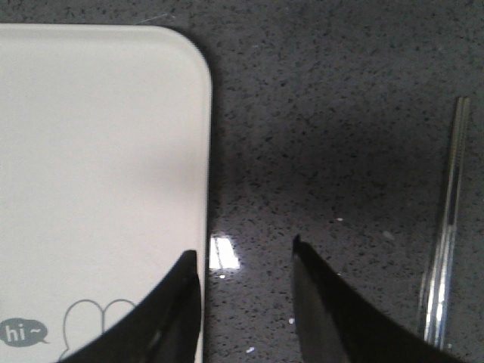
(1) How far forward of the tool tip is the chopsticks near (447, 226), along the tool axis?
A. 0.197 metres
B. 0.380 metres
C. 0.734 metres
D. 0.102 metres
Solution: D
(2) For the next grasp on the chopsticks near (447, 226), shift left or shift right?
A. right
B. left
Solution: A
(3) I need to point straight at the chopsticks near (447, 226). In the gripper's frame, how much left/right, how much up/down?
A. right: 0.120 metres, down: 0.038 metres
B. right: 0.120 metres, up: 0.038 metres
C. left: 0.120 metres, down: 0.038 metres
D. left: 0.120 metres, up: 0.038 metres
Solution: A
